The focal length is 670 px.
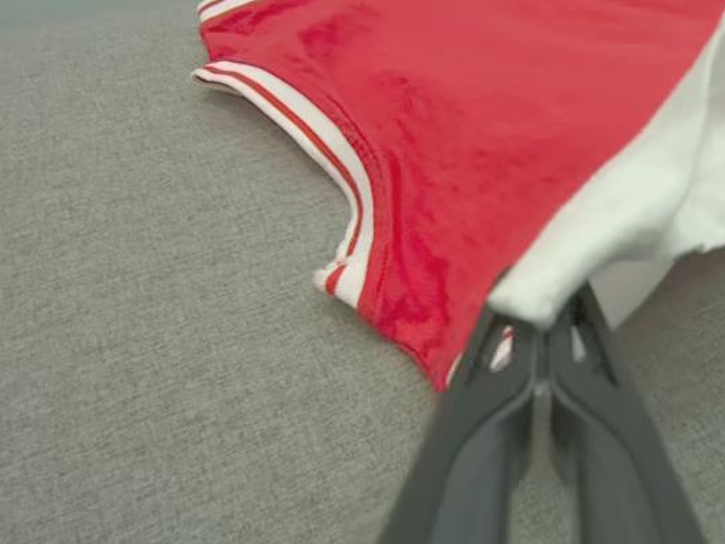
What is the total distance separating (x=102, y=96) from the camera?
33.2 cm

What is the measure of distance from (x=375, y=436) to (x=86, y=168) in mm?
172

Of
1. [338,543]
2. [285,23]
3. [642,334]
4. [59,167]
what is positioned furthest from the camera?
[285,23]

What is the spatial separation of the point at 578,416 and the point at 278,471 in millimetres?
139

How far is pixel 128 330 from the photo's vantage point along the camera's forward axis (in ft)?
0.768

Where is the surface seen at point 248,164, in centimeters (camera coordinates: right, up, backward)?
(-4.4, 4.4, -28.5)

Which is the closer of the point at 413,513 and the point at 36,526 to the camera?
the point at 413,513

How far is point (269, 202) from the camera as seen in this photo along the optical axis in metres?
0.268

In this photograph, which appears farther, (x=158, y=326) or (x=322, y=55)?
(x=322, y=55)

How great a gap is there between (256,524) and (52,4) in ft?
2.131

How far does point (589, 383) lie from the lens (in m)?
0.074

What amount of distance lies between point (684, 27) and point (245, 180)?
0.237 meters

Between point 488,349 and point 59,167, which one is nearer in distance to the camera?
point 488,349

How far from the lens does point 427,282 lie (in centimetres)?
22.3

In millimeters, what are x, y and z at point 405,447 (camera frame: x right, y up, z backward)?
(13, -51, -196)

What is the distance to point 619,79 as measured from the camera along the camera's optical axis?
0.938 feet

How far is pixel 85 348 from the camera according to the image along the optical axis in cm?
23.2

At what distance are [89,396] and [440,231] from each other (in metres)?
0.119

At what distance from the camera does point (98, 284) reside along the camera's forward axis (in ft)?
0.818

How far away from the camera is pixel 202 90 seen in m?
0.327

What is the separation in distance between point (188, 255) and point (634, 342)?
158mm

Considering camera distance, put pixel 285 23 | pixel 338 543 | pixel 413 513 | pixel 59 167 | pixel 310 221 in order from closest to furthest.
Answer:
pixel 413 513
pixel 338 543
pixel 310 221
pixel 59 167
pixel 285 23

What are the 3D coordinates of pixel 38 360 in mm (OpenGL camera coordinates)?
(-97, -27, -231)
